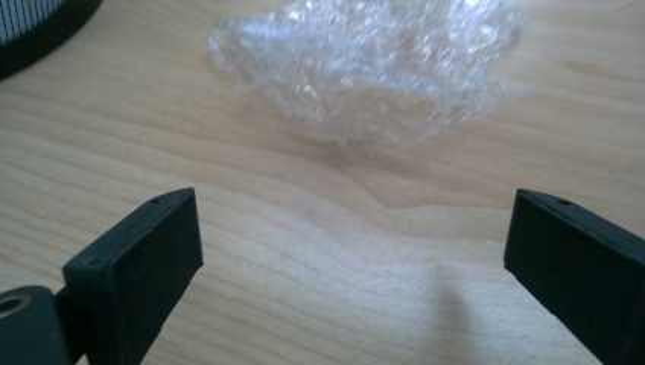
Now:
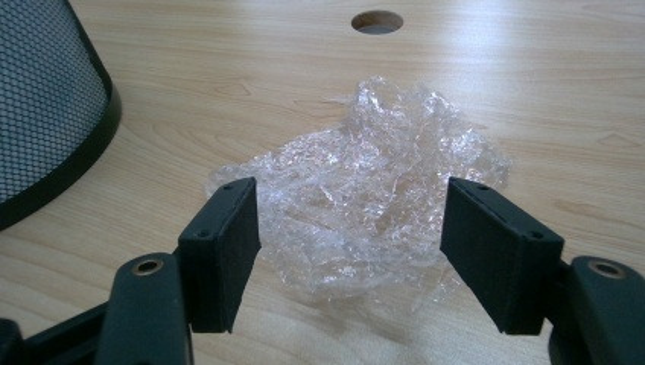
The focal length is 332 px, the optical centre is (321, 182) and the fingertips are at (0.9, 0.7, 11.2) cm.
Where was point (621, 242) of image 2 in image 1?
[627, 96]
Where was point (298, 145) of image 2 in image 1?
[306, 5]
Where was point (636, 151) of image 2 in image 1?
out of view
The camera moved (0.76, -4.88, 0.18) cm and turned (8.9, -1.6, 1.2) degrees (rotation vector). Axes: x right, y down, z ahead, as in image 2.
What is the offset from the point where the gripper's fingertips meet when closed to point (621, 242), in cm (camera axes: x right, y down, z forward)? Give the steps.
Same point in image 1: (627, 96)
Lens distortion: small
With the camera's turn undone = (627, 96) rotated by (-8.9, 1.6, -1.2) degrees = (634, 141)
Parallax in y = 141 - 242 = -101 px
Pixels from centre = 141 - 182 = -41 px
Depth = (focal length × move down - pixels from centre × move ahead) / parallax = (332 × (-4.88) - (-41) × 0.18) / (-101) = (-1620.16 - (-7.38)) / (-101) = -1612.78 / (-101) = 16.0 cm
Right of the camera = (x - centre x) × depth / focal length = (621 - 321) × 16.0 / 332 = 14.5 cm
Down from the camera = (y - centre y) × depth / focal length = (242 - 182) × 16.0 / 332 = 2.9 cm
From the fingertips = (right, down, depth) - fingertips = (14.5, 2.9, 16.0) - (0.9, 0.7, 11.2) = (13.6, 2.2, 4.8) cm
Between the fingers? no
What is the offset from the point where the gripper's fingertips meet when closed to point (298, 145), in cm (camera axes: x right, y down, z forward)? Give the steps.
Same point in image 1: (306, 5)
Lens distortion: small
With the camera's turn undone = (306, 5) rotated by (-8.9, 1.6, -1.2) degrees = (313, 67)
Parallax in y = 67 - 145 = -78 px
Pixels from centre = 67 - 182 = -115 px
Depth = (focal length × move down - pixels from centre × move ahead) / parallax = (332 × (-4.88) - (-115) × 0.18) / (-78) = (-1620.16 - (-20.7)) / (-78) = -1599.46 / (-78) = 20.5 cm
Right of the camera = (x - centre x) × depth / focal length = (298 - 321) × 20.5 / 332 = -1.4 cm
Down from the camera = (y - centre y) × depth / focal length = (145 - 182) × 20.5 / 332 = -2.3 cm
From the fingertips = (right, down, depth) - fingertips = (-1.4, -2.3, 20.5) - (0.9, 0.7, 11.2) = (-2.3, -3.0, 9.3) cm
Between the fingers? no
